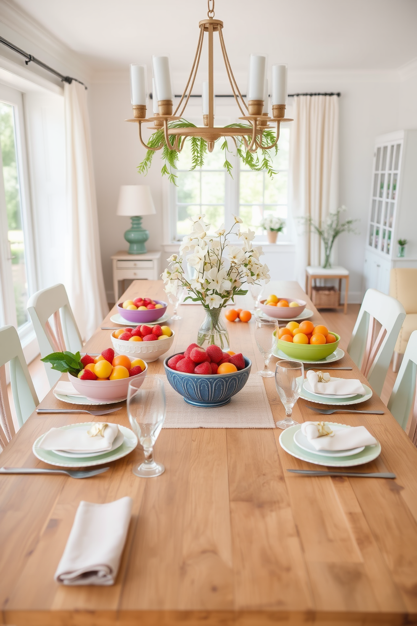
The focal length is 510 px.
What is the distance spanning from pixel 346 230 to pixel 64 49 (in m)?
3.44

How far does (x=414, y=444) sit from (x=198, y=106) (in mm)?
4927

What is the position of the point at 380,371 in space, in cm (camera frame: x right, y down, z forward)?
(67, 23, 199)

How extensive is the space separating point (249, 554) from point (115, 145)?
534 centimetres

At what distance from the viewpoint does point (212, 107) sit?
1732 millimetres

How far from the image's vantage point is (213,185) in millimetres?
5852

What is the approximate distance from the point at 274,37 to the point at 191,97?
1.55 metres

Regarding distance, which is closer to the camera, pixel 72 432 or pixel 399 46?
pixel 72 432

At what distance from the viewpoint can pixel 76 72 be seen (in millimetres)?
4875

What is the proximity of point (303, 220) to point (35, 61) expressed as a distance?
10.5ft

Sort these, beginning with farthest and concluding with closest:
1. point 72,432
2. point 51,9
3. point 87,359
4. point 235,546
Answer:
point 51,9, point 87,359, point 72,432, point 235,546

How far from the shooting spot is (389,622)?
2.63 ft

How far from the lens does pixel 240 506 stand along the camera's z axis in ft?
3.50

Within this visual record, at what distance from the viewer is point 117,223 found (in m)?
5.83

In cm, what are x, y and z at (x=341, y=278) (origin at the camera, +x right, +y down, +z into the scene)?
(148, -38, 564)

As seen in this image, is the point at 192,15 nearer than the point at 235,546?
No

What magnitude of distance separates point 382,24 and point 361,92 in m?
1.85

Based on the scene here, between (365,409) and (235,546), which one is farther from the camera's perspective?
(365,409)

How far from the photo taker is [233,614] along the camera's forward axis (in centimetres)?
80

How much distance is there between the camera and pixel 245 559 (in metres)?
0.91

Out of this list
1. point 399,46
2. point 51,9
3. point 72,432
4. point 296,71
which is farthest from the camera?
point 296,71

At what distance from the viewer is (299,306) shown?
2.42 metres

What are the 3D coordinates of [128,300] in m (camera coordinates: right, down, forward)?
(-0.41, -0.06, 2.58)
